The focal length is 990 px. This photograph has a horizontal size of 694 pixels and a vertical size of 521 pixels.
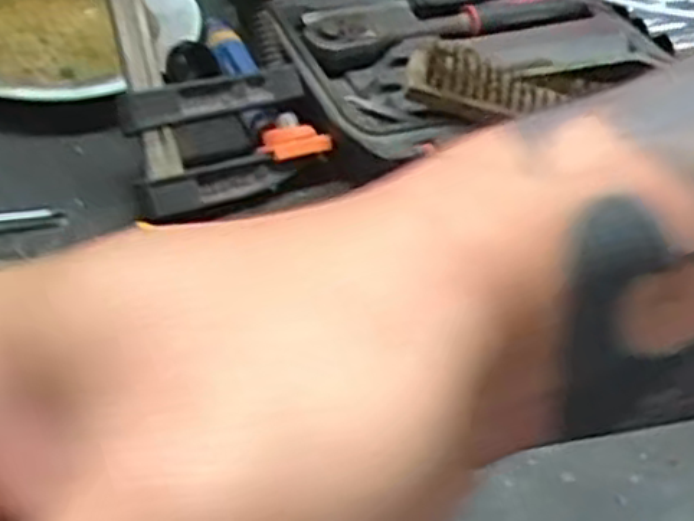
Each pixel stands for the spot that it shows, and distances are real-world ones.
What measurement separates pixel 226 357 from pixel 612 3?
445 mm

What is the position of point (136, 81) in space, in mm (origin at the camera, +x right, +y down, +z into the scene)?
(-89, -76, 416)

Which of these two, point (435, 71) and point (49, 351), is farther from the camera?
point (435, 71)

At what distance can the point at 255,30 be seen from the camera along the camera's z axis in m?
0.46

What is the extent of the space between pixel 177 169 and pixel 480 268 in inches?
10.34

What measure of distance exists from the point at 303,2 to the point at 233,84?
0.358 feet

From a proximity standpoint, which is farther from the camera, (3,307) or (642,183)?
(642,183)

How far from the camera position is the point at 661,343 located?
17.7 cm

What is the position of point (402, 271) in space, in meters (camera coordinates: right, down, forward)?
(0.008, 0.002, 0.147)

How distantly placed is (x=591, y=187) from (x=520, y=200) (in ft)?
0.04

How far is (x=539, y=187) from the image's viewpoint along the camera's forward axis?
0.538ft

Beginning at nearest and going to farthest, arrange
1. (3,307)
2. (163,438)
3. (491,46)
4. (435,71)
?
(163,438)
(3,307)
(435,71)
(491,46)

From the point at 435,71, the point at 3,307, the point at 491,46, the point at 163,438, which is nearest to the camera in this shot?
the point at 163,438

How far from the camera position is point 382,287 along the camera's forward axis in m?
0.14

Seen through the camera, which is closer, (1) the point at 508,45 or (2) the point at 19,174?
(2) the point at 19,174

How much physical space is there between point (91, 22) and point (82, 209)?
0.432 feet

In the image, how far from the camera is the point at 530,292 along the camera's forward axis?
159 mm

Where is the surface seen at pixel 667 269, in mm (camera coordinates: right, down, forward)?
(54, 2, 170)

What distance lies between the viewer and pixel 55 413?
0.444ft

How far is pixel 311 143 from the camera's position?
1.364 feet

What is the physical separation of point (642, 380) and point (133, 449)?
101 mm

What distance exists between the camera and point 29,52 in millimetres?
462

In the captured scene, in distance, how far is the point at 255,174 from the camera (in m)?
0.41
